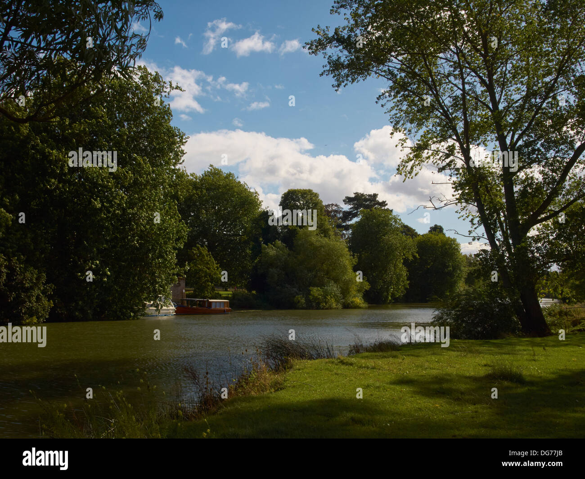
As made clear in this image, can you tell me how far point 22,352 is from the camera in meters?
19.1

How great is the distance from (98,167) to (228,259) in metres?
32.1

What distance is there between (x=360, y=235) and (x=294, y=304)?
22.9 m

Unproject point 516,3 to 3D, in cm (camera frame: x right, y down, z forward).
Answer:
(1021, -1076, 2066)

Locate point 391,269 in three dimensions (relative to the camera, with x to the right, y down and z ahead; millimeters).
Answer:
(15448, 4694, 70625)

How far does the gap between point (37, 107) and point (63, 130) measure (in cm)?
2538

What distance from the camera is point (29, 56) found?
9000 mm

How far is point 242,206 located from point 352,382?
5530 centimetres

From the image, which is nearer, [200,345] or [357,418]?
[357,418]

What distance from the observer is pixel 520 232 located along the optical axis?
21.4 m

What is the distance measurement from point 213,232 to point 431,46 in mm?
44314

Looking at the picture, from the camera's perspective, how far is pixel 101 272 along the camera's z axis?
32.4m

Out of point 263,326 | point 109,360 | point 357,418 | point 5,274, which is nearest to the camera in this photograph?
point 357,418

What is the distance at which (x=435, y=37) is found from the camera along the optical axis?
21281 mm

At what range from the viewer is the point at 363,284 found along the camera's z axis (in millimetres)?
62531

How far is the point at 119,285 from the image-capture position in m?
34.6

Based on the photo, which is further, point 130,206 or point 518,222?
point 130,206

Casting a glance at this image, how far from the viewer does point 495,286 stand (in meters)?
21.3

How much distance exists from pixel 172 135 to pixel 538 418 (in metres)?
35.4

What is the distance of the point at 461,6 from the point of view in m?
20.8

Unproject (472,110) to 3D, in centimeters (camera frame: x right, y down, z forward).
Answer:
(954, -681, 2400)

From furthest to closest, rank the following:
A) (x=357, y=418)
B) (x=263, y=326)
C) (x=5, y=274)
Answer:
(x=263, y=326), (x=5, y=274), (x=357, y=418)

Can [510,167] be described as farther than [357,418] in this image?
Yes
